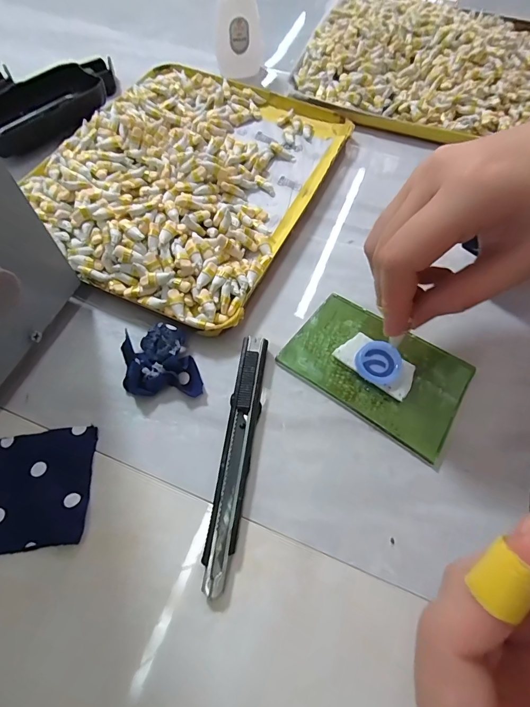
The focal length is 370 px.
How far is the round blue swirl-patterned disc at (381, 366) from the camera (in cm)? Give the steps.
Edges: (354, 363), (402, 363)
True size across the view ≈ 2.9 cm
Apparent size = 402 - 354 = 48 px
Distance from the camera = focal length × true size / apparent size = 370 × 2.9 / 48 = 22.4 cm
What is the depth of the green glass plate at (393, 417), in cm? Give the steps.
Edges: (305, 321), (455, 419)
True size across the view ≈ 10.9 cm
Apparent size = √((455 - 305)² + (419 - 321)²) = 179 px
Distance from the camera = focal length × true size / apparent size = 370 × 10.9 / 179 = 22.5 cm
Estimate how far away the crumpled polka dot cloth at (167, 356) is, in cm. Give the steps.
Edges: (122, 381), (202, 381)
True size across the view ≈ 4.7 cm
Apparent size = 202 - 122 = 80 px
Distance from the camera = focal length × true size / apparent size = 370 × 4.7 / 80 = 21.7 cm
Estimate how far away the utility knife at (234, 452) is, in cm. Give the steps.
Edges: (257, 338), (210, 601)
True size across the view ≈ 14.5 cm
Apparent size = √((257 - 210)² + (601 - 338)²) = 267 px
Distance from the camera = focal length × true size / apparent size = 370 × 14.5 / 267 = 20.1 cm
